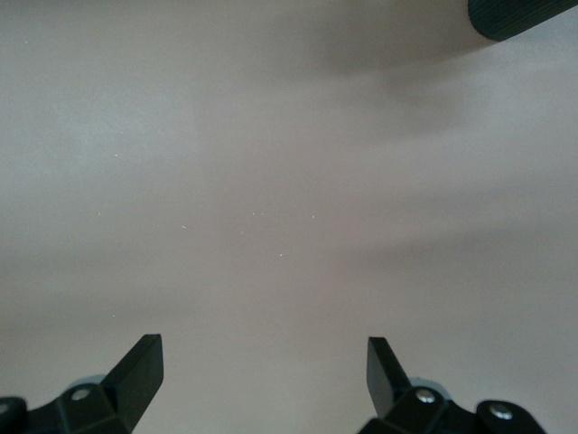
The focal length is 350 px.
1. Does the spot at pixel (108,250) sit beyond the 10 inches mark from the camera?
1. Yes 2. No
1. Yes
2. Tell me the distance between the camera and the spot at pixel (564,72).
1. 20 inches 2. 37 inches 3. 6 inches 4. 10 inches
1. 20 inches
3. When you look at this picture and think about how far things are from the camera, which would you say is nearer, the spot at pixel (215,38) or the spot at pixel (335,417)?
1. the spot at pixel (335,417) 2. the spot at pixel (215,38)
2. the spot at pixel (215,38)
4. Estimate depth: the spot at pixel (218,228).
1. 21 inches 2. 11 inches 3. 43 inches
1. 21 inches
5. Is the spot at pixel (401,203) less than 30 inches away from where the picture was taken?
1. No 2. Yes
2. Yes
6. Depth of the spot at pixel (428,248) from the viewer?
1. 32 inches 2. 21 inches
2. 21 inches
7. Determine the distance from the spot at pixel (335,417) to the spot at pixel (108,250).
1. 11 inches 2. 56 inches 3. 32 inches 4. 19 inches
4. 19 inches
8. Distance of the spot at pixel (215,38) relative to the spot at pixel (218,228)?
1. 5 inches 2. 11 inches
2. 11 inches
